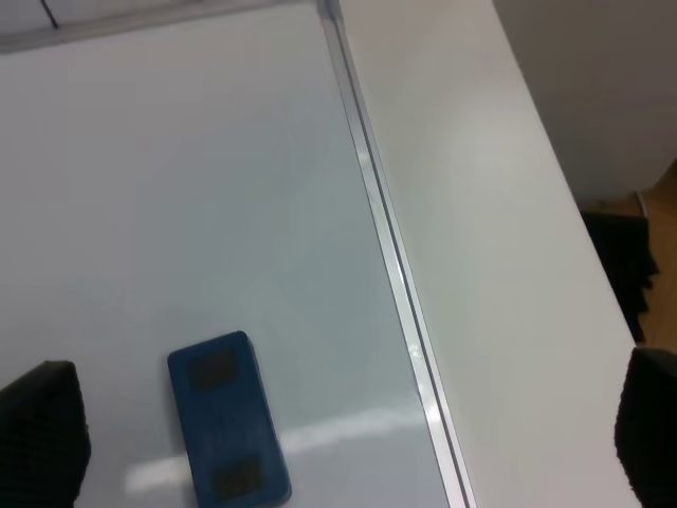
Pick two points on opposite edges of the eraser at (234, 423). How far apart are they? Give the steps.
Real size ≈ 5.5 cm
Opposite edges: (183, 435), (269, 416)
Size in the image = √((269 − 183)² + (435 − 416)²) = 88 px
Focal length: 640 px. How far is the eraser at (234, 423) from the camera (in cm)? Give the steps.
Depth = focal length × real size ÷ size in the image = 640 × 5.5 ÷ 88 = 40.0 cm
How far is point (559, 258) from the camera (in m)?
0.475
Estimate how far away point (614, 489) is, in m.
0.406
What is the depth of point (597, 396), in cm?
43.2
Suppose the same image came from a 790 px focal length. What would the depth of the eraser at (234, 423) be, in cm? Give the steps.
Depth = focal length × real size ÷ size in the image = 790 × 5.5 ÷ 88 = 49.4 cm
